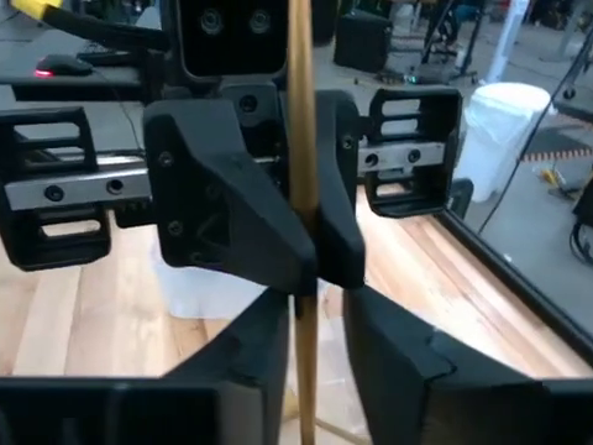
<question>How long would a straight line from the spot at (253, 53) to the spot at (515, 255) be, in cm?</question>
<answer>about 228.4cm</answer>
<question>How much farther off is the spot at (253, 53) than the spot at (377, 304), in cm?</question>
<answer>about 8.0cm</answer>
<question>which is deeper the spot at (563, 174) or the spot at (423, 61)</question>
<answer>the spot at (423, 61)</answer>
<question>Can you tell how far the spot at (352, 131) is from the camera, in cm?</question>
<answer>about 15.7cm</answer>
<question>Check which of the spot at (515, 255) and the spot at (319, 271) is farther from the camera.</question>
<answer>the spot at (515, 255)</answer>
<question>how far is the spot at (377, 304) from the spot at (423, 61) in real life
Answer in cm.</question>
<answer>about 531.3cm</answer>
